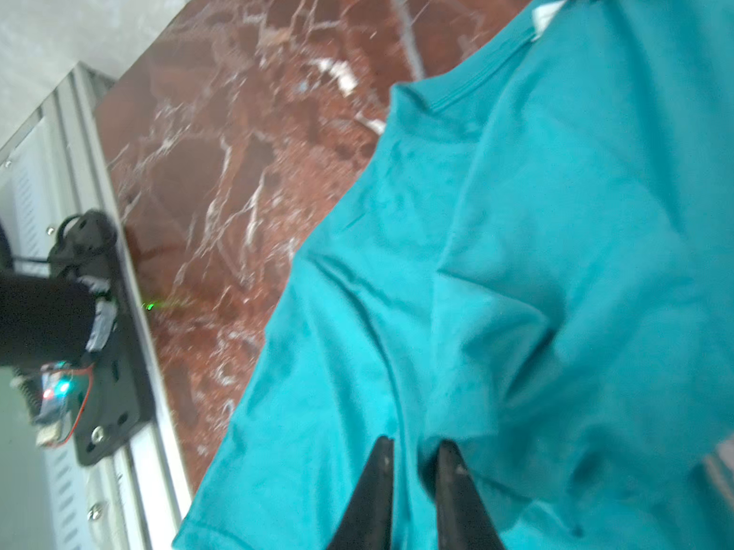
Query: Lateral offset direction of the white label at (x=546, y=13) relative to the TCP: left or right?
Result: right
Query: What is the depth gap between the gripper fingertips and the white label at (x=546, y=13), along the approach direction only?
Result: 0.165 m
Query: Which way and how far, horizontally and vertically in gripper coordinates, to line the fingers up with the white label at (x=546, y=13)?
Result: right by 0.080 m, up by 0.127 m
